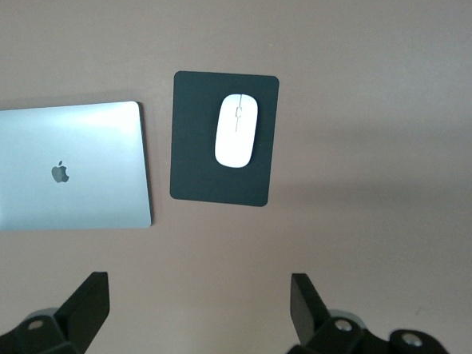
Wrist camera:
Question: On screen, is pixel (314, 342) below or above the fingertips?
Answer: Pixel (314, 342) appears below the fingertips in the image.

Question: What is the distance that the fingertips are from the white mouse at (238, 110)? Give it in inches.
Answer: I'd put it at 13.6 inches.

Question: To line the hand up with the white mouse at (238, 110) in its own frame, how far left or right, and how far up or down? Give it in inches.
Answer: The sideways and vertical offset from the gripper's axis to the white mouse at (238, 110) is 1.5 inches to the right and 5.0 inches up.

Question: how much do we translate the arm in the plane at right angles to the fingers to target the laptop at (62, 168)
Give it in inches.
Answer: Slide 10.1 inches to the left and 1.5 inches up.

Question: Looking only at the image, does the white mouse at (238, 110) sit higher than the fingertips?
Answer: Yes.

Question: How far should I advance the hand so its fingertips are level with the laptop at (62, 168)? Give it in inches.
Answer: I'd say 14.3 inches.

